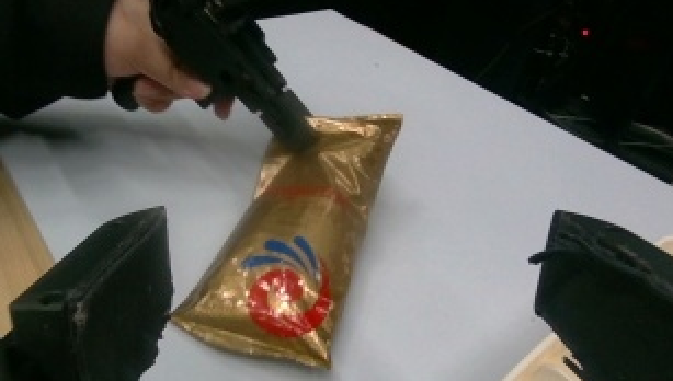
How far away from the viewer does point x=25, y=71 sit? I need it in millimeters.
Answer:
Estimated at 313 millimeters.
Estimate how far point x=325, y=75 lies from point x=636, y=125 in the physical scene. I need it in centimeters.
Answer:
It comes to 193.5 centimeters.
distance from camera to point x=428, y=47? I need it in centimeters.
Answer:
About 179.4 centimeters from the camera.
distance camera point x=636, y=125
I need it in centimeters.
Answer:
203.8 centimeters or so.
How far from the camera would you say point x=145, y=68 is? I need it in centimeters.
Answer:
It's roughly 31.6 centimeters from the lens.
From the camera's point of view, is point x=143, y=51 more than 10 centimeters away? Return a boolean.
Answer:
true
